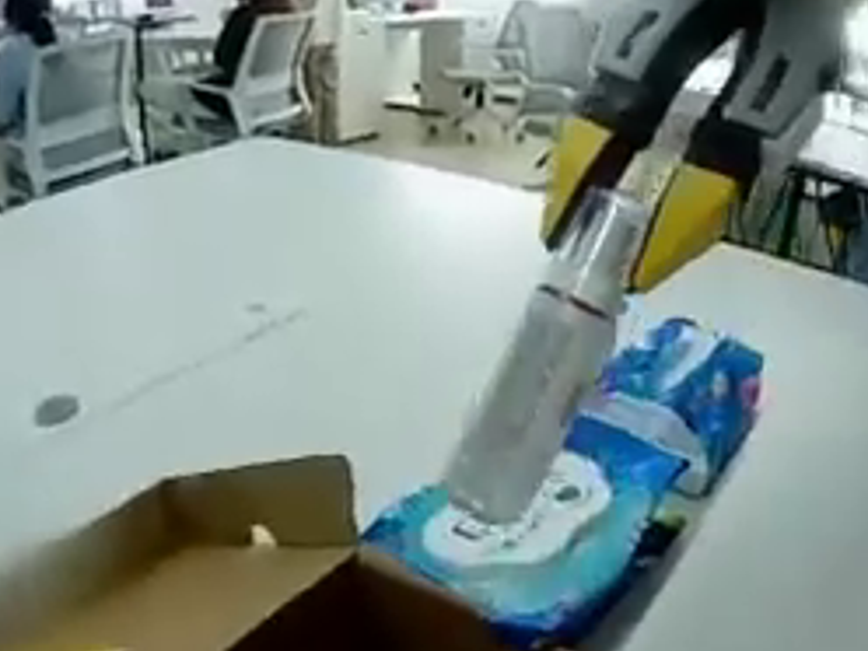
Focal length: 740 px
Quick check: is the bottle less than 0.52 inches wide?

No.

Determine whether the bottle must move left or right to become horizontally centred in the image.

Left.

